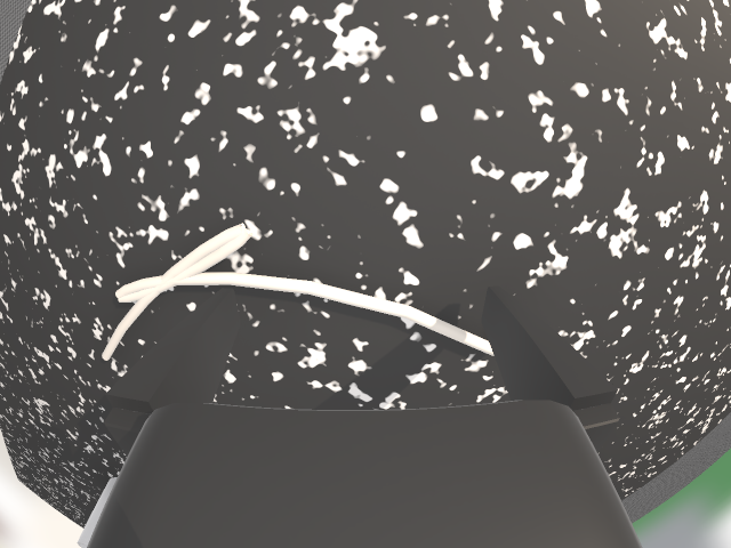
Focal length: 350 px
From the camera, how far is the spot at (289, 214)? Round it.
=> 12 cm
Going by depth from the camera, is the spot at (613, 145) the nearer one relative to the spot at (171, 270)? Return a boolean.
=> True
Estimate the real-world distance between the spot at (634, 5) and the spot at (128, 80). Round it.
=> 20 cm
How far is the spot at (388, 178) from where the picture was taken? Round it.
=> 12 cm
How far is the spot at (264, 405) from where the picture was taken? Round it.
=> 17 cm
Is the spot at (128, 80) in excess of 5 cm from the lens? Return a boolean.
=> True
